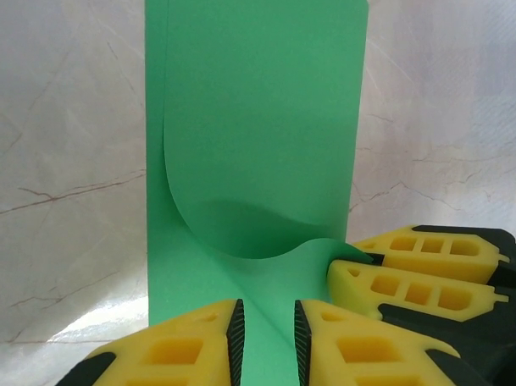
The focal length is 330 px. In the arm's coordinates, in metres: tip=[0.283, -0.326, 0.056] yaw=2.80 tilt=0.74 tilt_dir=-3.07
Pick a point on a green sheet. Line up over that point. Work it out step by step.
Green sheet: at (255, 66)
Going straight down, the gripper lands at: (203, 274)
Error right in the picture: about 0.024 m
Error up in the picture: about 0.074 m
Picture right, in the arm's axes = (cos(yaw), sin(yaw)) = (cos(2.80), sin(2.80)) = (-0.942, 0.335)
Picture up, in the arm's axes = (-sin(yaw), cos(yaw)) = (-0.335, -0.942)
Move = error right * picture right + error up * picture up = 0.024 * (-0.942, 0.335) + 0.074 * (-0.335, -0.942) = (-0.047, -0.062) m
New position = tip + move = (0.283, -0.326) + (-0.047, -0.062) = (0.236, -0.388) m
Length of the move = sqrt((-0.047)^2 + (-0.062)^2) = 0.078 m
Already lined up (within 0.02 m)? 0.078 >= 0.02, so no
